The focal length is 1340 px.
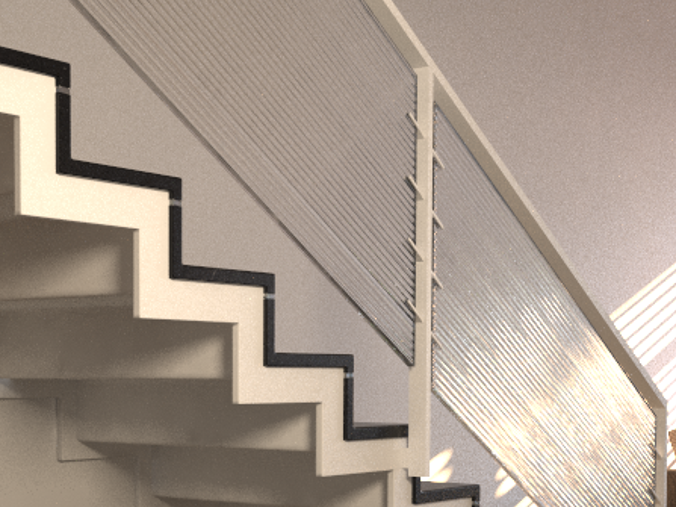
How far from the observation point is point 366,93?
10.3 feet

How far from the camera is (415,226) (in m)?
3.28

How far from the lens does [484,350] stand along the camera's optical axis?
11.6 feet

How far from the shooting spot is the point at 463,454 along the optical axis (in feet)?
17.2

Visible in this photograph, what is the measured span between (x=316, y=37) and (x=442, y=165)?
55 centimetres

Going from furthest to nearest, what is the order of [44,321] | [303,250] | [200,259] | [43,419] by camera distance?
1. [200,259]
2. [43,419]
3. [44,321]
4. [303,250]

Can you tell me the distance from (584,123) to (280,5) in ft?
11.5

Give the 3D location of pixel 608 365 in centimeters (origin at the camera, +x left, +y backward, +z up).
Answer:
(-83, -412, -34)

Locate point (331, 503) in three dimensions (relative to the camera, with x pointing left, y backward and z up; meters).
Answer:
(0.01, -3.42, -0.64)

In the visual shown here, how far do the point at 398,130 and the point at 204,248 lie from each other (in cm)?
104

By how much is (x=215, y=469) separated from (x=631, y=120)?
11.9 feet

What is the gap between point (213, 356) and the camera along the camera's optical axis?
291cm

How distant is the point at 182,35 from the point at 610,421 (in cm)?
209

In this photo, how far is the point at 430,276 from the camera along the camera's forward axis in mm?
3293

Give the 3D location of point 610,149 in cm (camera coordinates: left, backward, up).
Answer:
(-126, -641, 47)

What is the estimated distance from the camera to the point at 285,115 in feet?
9.47

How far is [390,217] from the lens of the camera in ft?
10.5

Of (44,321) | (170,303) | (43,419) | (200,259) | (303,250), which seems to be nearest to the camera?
(170,303)

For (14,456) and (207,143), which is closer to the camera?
(207,143)

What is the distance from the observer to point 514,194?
144 inches

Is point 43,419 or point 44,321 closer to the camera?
point 44,321

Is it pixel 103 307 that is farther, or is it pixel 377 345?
pixel 377 345

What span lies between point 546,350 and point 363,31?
1.15m
